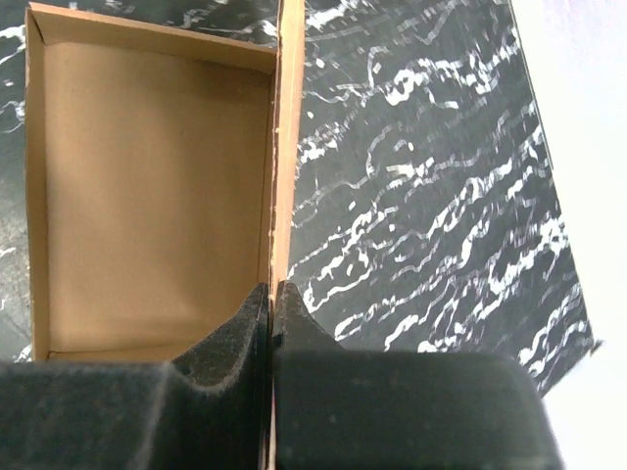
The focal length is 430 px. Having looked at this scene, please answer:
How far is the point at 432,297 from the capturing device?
52.4 cm

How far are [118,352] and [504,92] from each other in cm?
50.5

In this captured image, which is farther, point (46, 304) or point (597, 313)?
point (597, 313)

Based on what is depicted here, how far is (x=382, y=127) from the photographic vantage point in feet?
1.464

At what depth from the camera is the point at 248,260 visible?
15.44 inches

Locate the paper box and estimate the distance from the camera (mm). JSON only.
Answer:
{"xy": [154, 186], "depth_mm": 347}

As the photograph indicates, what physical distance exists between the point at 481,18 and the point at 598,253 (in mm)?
382

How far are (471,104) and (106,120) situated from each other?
1.276ft

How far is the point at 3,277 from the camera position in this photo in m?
0.314

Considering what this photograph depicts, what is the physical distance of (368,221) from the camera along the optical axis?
46.0 cm

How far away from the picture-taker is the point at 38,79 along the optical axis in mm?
292

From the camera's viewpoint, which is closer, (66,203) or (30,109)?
(30,109)

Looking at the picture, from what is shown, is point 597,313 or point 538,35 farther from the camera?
point 597,313

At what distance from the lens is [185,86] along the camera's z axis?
34.4 centimetres

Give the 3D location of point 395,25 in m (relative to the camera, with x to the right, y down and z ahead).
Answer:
(0.082, -0.211, 0.431)

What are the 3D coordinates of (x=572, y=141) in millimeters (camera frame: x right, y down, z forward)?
(334, -121, 560)

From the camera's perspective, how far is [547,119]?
55.6cm

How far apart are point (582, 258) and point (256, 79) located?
0.554 meters
